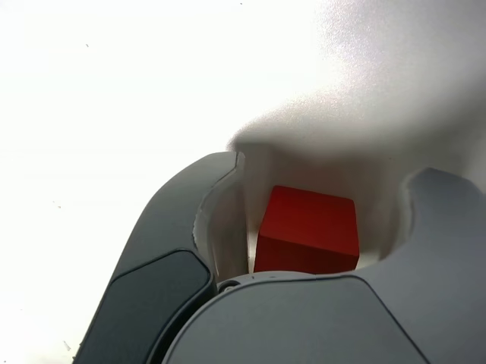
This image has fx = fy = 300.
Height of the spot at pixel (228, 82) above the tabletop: 0.0 cm
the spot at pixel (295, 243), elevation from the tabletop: 3.9 cm
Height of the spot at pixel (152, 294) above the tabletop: 9.3 cm
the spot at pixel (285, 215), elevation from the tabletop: 2.2 cm
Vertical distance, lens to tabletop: 13.0 cm
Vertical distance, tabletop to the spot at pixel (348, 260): 4.0 cm
